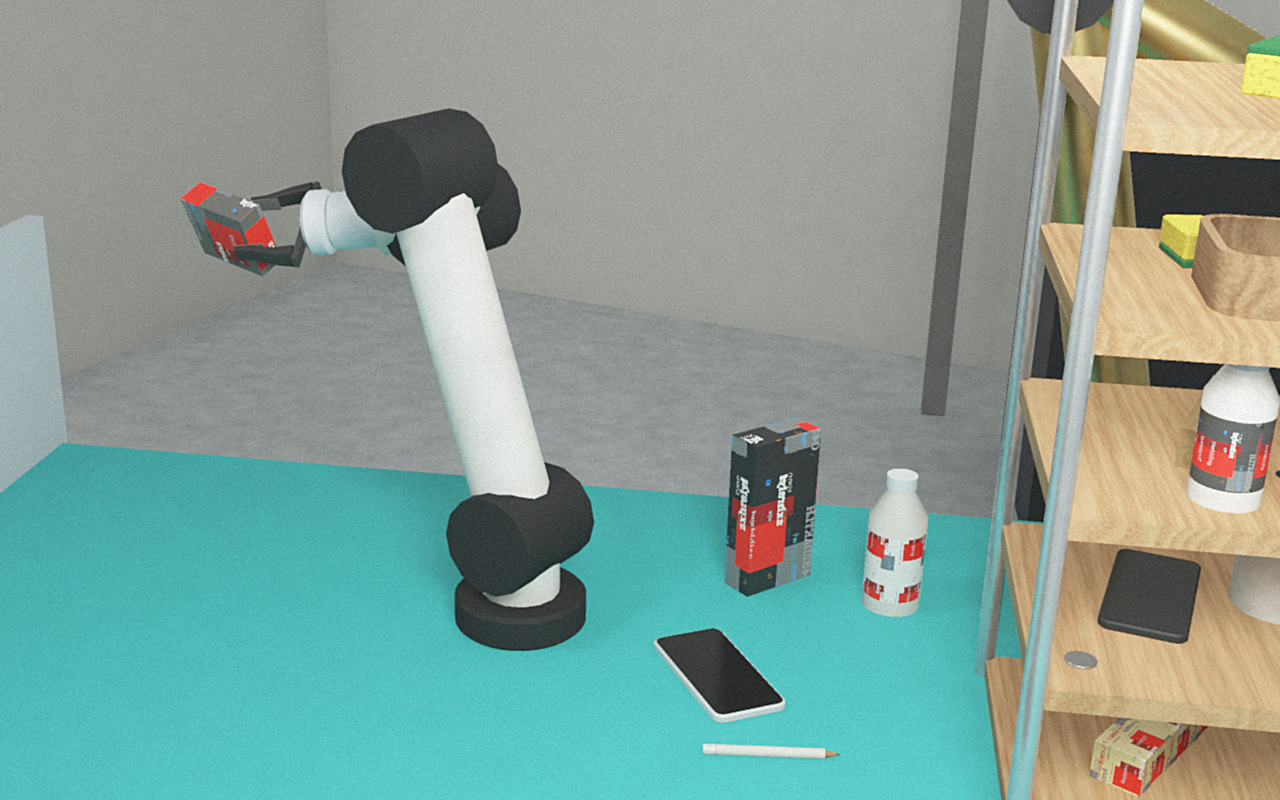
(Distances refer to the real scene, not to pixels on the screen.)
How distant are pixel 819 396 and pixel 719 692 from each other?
2591 mm

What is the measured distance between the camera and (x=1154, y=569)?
1325 millimetres

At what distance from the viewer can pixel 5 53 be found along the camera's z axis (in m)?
3.585

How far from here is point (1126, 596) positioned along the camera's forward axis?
1278 millimetres

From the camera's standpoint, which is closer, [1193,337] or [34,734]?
[1193,337]

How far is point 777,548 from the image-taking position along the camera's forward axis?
5.281 ft

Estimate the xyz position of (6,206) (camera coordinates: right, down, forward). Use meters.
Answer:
(-1.479, -0.452, 3.666)

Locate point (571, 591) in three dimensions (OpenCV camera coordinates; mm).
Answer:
(-67, 187, 1532)

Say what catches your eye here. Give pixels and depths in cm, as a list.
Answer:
- box (227,225): 157.2 cm
- phone (719,675): 144.5 cm

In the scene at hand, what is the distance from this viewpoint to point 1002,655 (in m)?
1.511

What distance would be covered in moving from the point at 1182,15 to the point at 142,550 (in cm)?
115.1

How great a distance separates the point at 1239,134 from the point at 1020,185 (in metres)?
3.092

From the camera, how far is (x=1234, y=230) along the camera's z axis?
3.879ft

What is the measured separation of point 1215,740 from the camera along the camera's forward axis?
1351 mm

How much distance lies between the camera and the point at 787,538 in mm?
1614

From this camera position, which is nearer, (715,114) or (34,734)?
(34,734)

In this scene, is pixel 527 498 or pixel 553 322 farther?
pixel 553 322

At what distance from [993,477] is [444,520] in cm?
203.4
